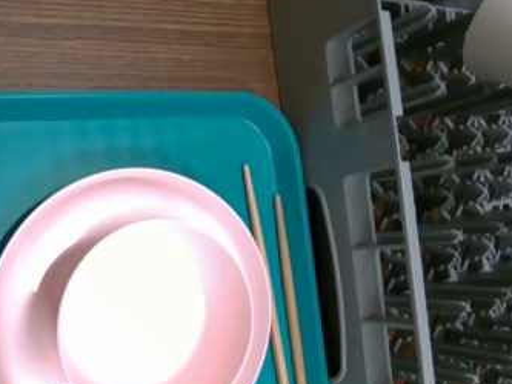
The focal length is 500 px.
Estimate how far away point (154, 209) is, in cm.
32.8
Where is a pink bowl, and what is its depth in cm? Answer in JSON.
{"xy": [152, 326], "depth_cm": 33.2}
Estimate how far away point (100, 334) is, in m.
0.314
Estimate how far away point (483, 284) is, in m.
0.474
